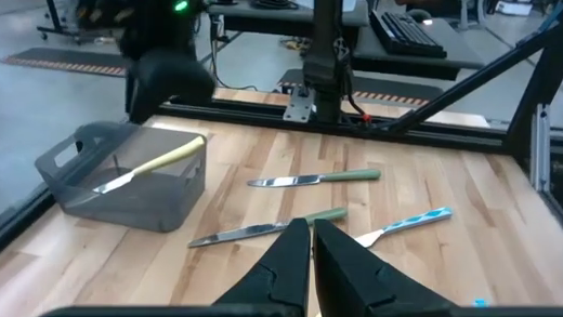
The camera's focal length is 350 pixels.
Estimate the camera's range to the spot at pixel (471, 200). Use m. 0.543 m.
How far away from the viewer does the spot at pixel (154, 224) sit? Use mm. 452 mm.
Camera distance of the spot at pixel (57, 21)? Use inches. 167.5 in.
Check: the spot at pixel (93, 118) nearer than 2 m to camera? No.
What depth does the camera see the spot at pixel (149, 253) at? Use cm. 42.5 cm.
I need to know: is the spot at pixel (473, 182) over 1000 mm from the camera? No.
